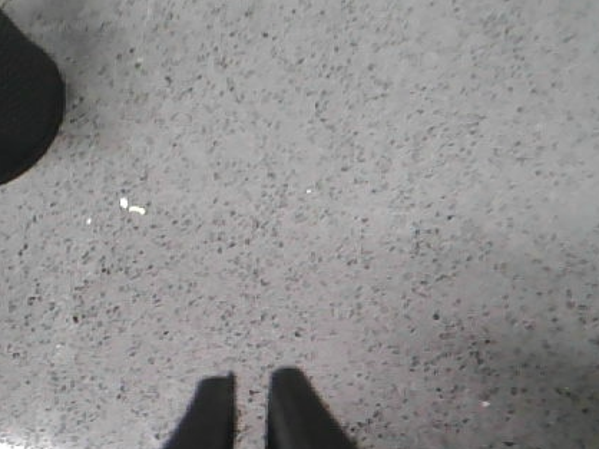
(1) Pixel column 585, row 441 to pixel column 181, row 118, how far? Answer in millimeters. Just the number.
Solution: 213
(2) For this image, determine the depth of pixel column 181, row 118. Answer in millimeters. Just the number.
Solution: 323
(3) How far back from the lens is pixel column 66, row 46? Answer in millimeters. Just the number.
Solution: 340
(4) Kindly provide the distance between pixel column 473, row 149 and pixel column 22, row 50. Answer in millimeters. Just the number.
Solution: 197
(5) What distance is pixel column 5, row 204 from the camera at? Answer in millimeters. Just the number.
Solution: 319
(6) Estimate the camera's range to pixel column 473, row 149. Answer in millimeters. Just the number.
Solution: 303
(7) depth from camera for pixel column 22, row 50
Answer in millimeters. Just the number.
Solution: 297
(8) Identify the one closer to the camera: pixel column 585, row 441 or pixel column 260, row 63.
Solution: pixel column 585, row 441
